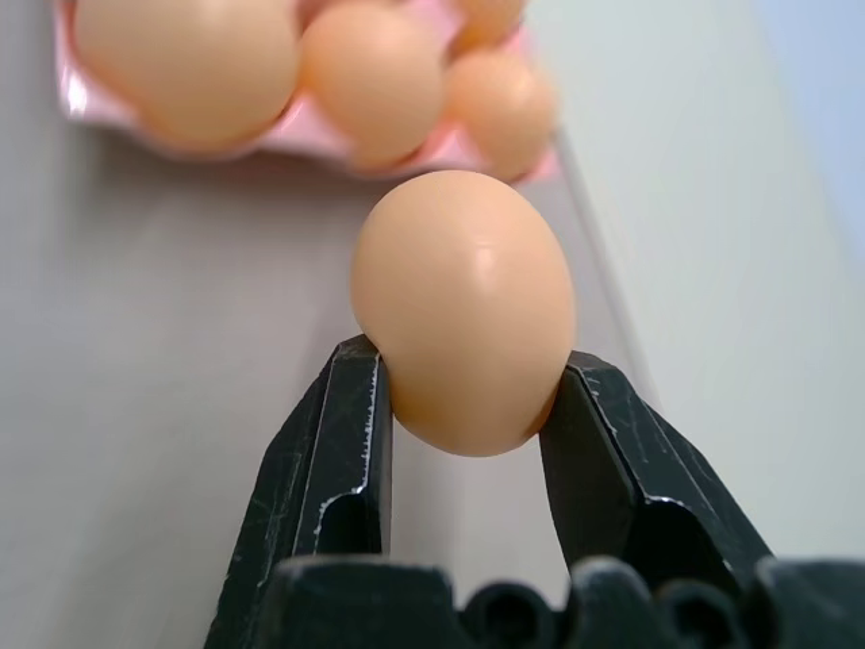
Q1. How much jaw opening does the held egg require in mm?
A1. Around 33mm

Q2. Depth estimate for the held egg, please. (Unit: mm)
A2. Around 77mm

